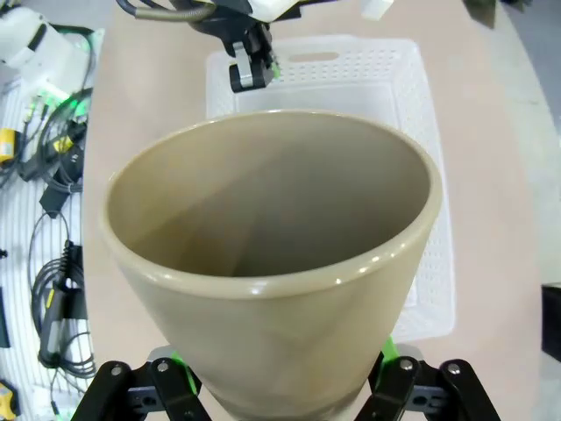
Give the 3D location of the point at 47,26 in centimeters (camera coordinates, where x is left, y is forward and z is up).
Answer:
(44.9, 39.6, 36.6)

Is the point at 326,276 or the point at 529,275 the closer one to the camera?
the point at 326,276

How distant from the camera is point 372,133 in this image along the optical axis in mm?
104

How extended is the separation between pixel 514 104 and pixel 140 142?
161.8cm

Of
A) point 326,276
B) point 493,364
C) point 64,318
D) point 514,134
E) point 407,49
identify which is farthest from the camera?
point 64,318

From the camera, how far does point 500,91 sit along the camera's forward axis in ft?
1.112

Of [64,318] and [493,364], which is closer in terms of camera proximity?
[493,364]

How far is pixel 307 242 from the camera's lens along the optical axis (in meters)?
0.142

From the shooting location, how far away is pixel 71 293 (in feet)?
1.601

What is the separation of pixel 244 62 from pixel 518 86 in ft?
5.472

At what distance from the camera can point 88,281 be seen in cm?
35.6

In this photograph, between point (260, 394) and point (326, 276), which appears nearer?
point (326, 276)

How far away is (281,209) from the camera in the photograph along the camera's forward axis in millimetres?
137

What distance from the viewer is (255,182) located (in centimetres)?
13.0

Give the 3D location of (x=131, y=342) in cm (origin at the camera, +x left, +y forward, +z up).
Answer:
(18.9, 34.1, -15.1)

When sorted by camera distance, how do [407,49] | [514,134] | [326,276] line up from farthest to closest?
[514,134] → [407,49] → [326,276]

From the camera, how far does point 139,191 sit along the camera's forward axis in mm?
98

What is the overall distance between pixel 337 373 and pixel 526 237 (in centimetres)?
36.9

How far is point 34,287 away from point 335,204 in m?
0.669

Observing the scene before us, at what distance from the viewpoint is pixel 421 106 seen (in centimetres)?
27.1

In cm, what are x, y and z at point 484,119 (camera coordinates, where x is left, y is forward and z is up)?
(-25.4, 33.7, 12.8)

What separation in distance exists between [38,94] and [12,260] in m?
0.371

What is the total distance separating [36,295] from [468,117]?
809 mm
